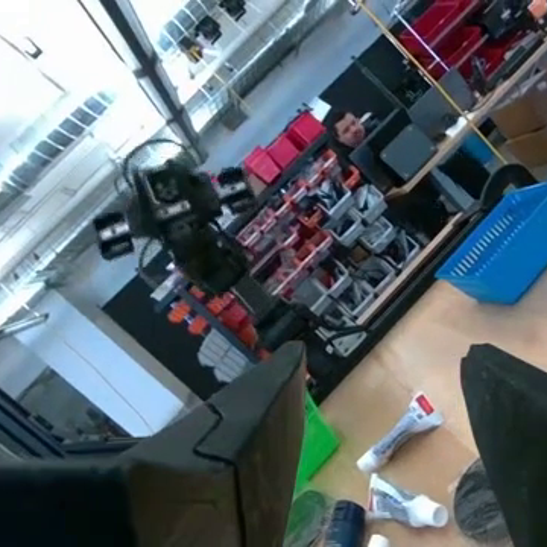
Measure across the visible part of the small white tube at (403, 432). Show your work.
Actual size ≈ 9.4 cm
Endpoints: (364, 472), (430, 406)
Size in pixels = sqrt((430 - 364)^2 + (472 - 406)^2) = 93 px
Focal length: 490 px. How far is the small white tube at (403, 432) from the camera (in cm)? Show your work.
Distance from the camera = focal length * actual size / size in pixels = 490 * 9.4 / 93 = 49.5 cm
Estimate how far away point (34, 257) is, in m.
4.00
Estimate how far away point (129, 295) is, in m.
3.75
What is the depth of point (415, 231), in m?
2.55
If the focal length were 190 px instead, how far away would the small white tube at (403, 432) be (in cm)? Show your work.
Distance from the camera = focal length * actual size / size in pixels = 190 * 9.4 / 93 = 19.2 cm
